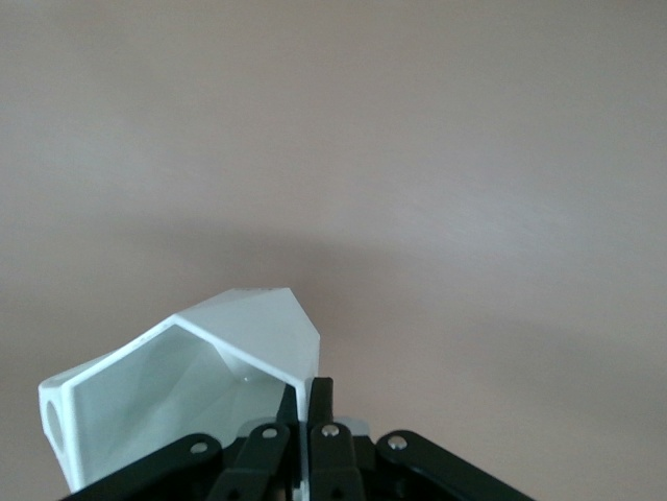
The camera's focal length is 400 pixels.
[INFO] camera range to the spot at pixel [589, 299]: 0.396 m.
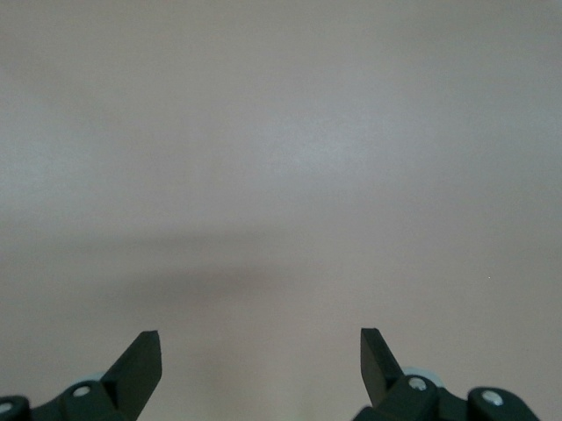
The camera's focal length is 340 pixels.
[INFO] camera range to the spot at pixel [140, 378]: 0.129 m.
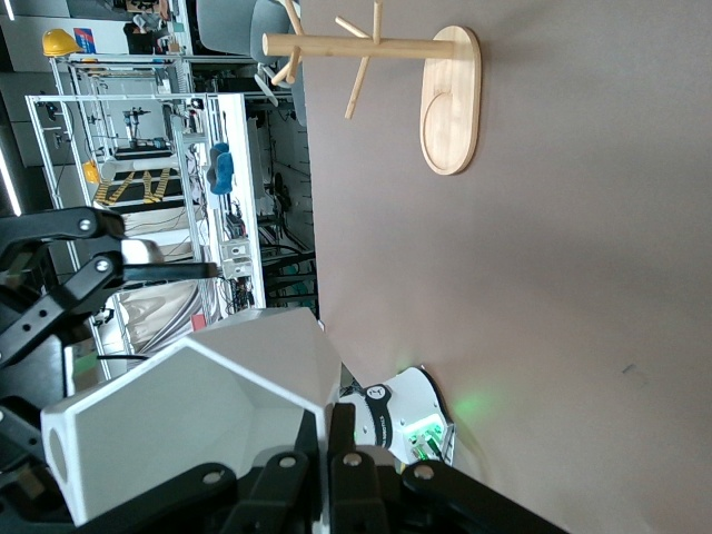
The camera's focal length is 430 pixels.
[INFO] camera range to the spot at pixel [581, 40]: 0.465 m.
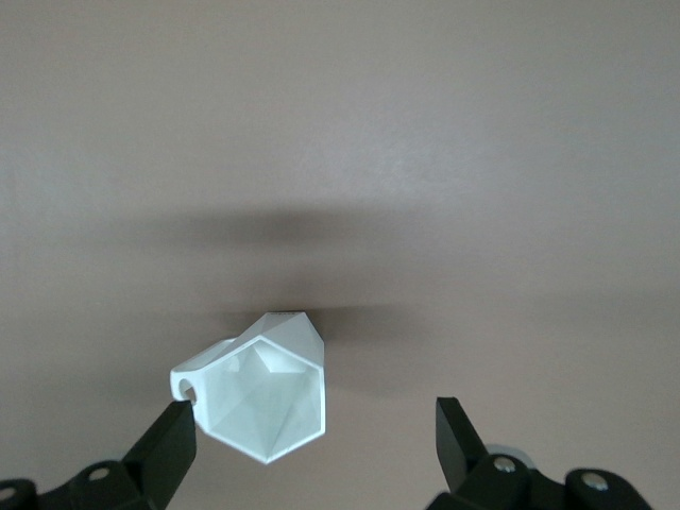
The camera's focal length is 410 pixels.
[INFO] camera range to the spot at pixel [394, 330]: 0.352 m.
